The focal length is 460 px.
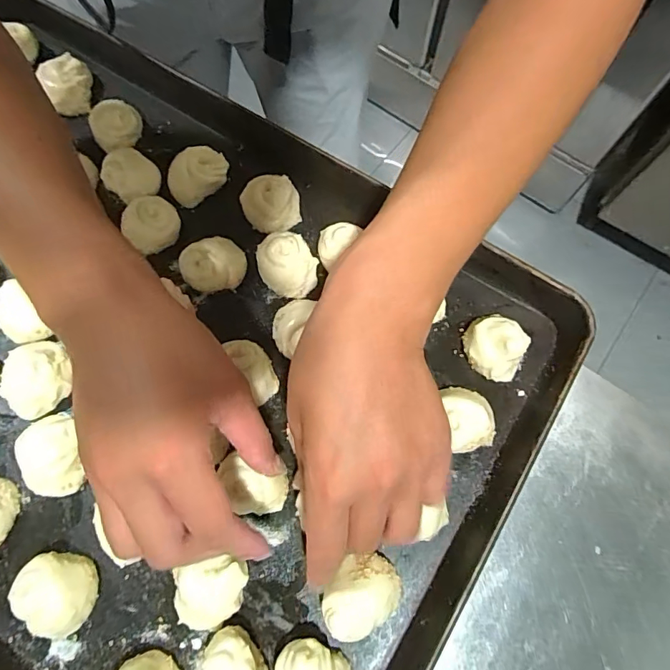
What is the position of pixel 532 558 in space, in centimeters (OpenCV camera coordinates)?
(12.9, 14.6, 29.9)

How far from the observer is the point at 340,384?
21.5cm

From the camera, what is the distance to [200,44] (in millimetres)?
593

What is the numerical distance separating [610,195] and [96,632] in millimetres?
1290

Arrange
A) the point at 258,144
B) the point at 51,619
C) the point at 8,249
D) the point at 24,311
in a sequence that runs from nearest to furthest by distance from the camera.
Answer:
the point at 8,249 < the point at 51,619 < the point at 24,311 < the point at 258,144

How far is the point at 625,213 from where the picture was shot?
1.240m

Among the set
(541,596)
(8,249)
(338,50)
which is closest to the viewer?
(8,249)

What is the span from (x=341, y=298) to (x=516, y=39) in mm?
168

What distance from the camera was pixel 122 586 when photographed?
285 millimetres

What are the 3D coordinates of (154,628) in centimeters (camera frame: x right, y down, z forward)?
(-11.0, 17.8, 27.8)

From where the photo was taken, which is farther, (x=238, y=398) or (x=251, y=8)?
(x=251, y=8)

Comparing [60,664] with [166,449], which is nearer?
[166,449]

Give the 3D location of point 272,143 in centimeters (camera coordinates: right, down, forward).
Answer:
(-5.3, -16.2, 38.7)

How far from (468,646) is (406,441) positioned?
16.6 cm

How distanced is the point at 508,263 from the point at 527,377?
0.281 ft

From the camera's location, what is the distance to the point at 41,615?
0.856 ft

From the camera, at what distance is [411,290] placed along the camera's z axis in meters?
0.223

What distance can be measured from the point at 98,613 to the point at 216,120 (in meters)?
0.382

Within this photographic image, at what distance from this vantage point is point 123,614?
282 millimetres

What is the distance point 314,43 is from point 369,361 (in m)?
0.480

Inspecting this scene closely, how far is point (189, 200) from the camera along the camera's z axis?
14.56 inches

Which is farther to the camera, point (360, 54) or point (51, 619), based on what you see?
point (360, 54)

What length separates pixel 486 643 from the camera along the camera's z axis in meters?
0.283
